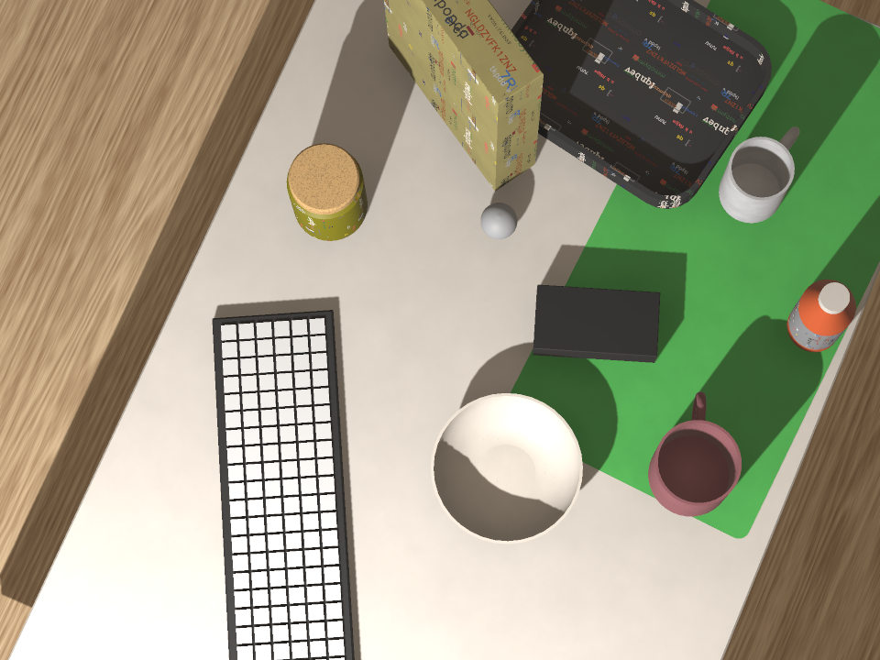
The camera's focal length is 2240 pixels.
Q: Please report the distance between the lens and the bottle near (821,315).
A: 2.28m.
Q: Can you tell how far the mug near (695,465) is from the camera?
A: 2.37m.
Q: Can you tell how far the keyboard near (282,488) is from the camera?
A: 2.36m.
Q: Figure out whether point (347,251) or point (75,440) is nearer the camera.
A: Point (347,251).
